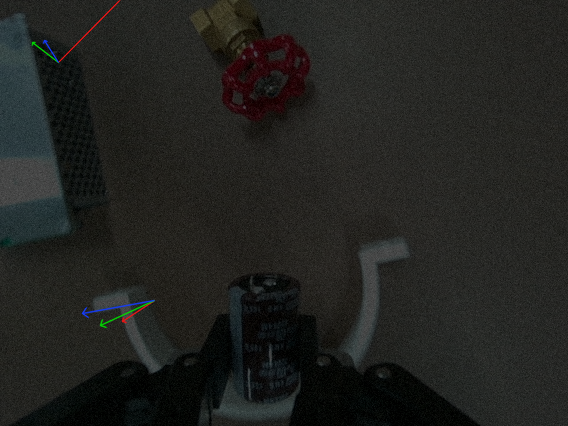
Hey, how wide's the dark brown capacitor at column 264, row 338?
0.028 m.
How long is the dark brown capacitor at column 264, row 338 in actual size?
0.052 m.
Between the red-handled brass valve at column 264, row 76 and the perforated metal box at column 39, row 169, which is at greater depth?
The perforated metal box.
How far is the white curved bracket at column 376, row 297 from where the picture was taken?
0.188 m.
